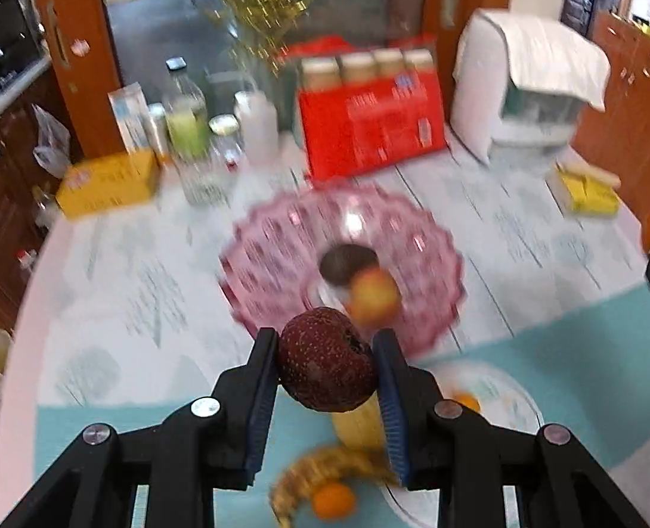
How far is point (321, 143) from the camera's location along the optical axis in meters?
0.54

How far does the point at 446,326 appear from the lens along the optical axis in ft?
1.17

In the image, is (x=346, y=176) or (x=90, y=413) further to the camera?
(x=346, y=176)

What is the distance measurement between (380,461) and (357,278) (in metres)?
0.20

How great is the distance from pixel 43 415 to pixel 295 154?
59.6 cm

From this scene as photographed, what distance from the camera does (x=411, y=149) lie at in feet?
2.01

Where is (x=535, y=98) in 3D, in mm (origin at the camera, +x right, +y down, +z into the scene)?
(388, -297, 541)

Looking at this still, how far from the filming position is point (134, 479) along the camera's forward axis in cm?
6.4

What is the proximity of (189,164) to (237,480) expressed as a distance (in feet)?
1.96

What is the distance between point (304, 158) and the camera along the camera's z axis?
0.65m

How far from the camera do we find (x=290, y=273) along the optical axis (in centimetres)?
47.0

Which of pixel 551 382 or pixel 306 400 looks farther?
pixel 551 382

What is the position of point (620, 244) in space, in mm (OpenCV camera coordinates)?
(563, -30, 531)

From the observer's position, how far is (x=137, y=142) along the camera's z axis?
0.61m

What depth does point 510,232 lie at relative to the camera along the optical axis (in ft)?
1.78

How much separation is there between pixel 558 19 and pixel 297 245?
793mm

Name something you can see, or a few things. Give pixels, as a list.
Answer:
- teal band [591,368]

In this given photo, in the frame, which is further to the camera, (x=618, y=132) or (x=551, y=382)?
(x=618, y=132)
